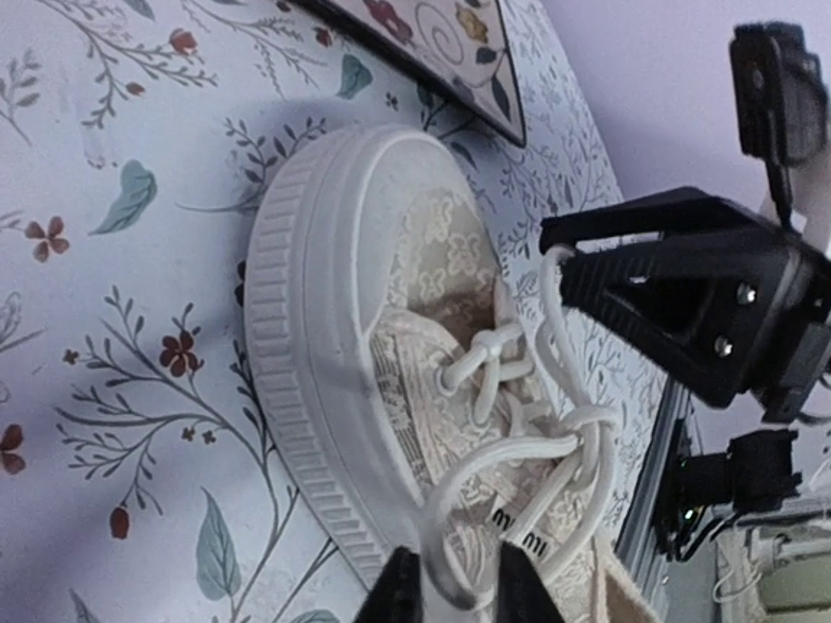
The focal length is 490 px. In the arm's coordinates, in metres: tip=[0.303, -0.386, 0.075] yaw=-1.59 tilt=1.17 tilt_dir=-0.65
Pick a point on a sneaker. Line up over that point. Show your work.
Sneaker: pixel (422, 440)
Where the gripper would land: (271, 540)
Gap right in the picture ~ 0.013 m
Gap up in the picture ~ 0.030 m
Picture right, in the arm's axes = (cos(yaw), sin(yaw)) = (cos(-1.59), sin(-1.59)) = (-0.019, -1.000)
Picture up, in the arm's axes = (-sin(yaw), cos(yaw)) = (1.000, -0.019)
Move = gap right * picture right + gap up * picture up = 0.013 * (-0.019, -1.000) + 0.030 * (1.000, -0.019) = (0.030, -0.014) m
Goal = tip + move = (0.303, -0.386) + (0.030, -0.014) = (0.333, -0.400) m
Distance to move = sqrt(0.030**2 + (-0.014)**2) = 0.033 m
Lined up already (within 0.02 m)? 0.033 >= 0.02, so no
